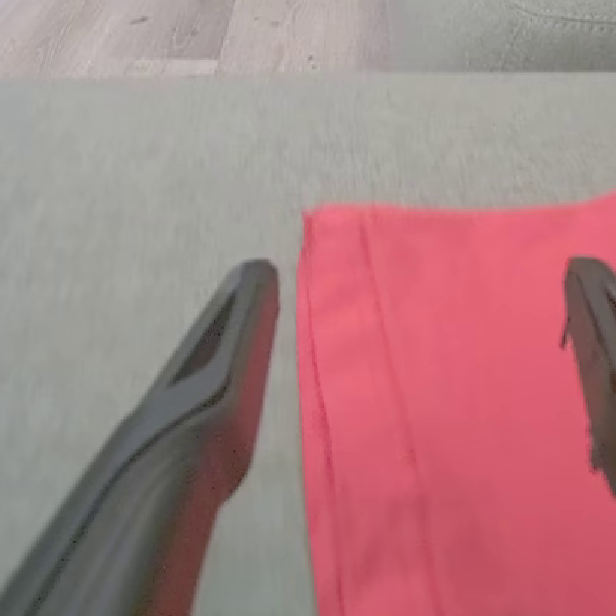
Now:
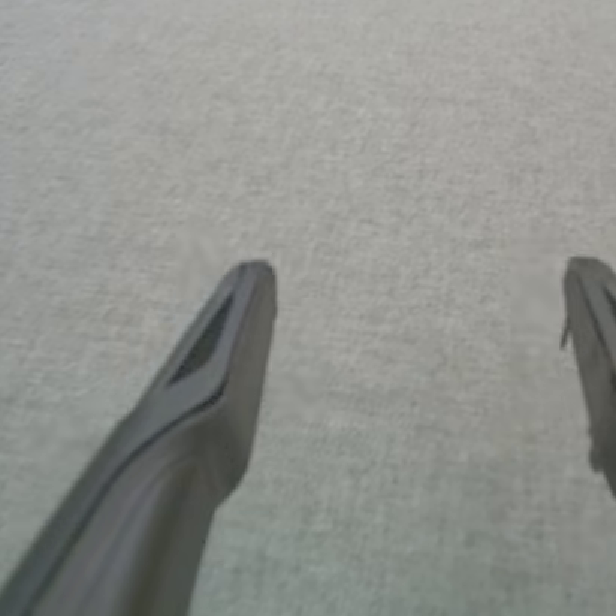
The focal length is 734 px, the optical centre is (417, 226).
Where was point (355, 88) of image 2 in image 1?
hidden
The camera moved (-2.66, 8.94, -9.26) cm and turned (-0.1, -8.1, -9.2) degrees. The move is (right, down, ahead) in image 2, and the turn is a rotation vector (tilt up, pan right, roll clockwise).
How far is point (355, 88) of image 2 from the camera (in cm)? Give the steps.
Same point in image 1: hidden, so can't triangulate
Depth: about 25.2 cm
